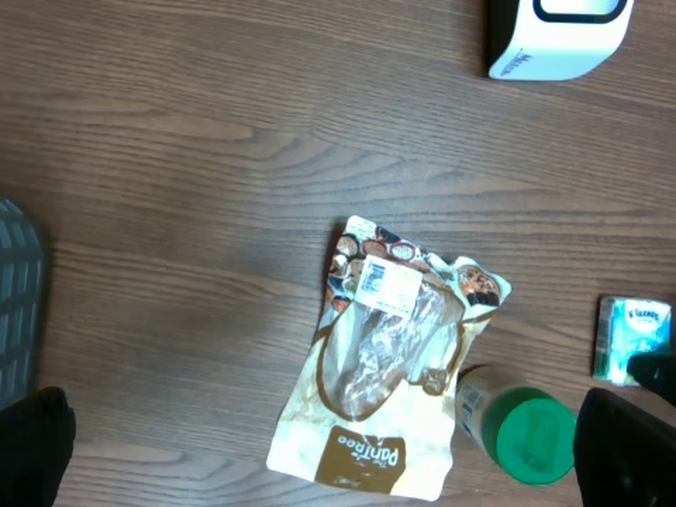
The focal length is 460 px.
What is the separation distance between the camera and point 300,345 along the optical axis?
39.5 cm

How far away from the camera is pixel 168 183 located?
373mm

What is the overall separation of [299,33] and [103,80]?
0.17 metres

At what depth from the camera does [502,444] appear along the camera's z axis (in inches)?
13.22

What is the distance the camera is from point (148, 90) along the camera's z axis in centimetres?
36.8

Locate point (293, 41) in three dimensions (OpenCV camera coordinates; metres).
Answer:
(-0.038, -0.179, 0.385)

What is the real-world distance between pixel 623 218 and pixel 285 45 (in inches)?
13.46

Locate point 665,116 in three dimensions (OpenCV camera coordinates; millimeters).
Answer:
(299, -126, 439)

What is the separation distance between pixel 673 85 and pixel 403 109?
0.837 ft

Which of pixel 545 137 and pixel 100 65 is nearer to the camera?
pixel 100 65

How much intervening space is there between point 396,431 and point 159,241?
255 millimetres

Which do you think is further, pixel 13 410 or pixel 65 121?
pixel 65 121

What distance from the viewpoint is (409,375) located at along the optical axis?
395 mm

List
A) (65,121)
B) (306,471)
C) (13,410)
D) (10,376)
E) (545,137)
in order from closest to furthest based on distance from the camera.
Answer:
(13,410)
(10,376)
(65,121)
(306,471)
(545,137)

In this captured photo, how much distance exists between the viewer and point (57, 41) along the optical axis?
0.36m

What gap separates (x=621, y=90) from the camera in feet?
1.42

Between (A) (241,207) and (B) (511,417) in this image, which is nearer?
(B) (511,417)

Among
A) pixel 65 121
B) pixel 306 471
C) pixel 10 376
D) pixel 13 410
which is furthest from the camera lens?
pixel 306 471

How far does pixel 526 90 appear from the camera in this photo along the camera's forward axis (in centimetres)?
41.7

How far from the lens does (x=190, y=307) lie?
1.248ft

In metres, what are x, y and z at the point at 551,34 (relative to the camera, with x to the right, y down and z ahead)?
(0.160, -0.165, 0.355)

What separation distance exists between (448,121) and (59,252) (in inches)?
13.76

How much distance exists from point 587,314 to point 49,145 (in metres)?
0.49
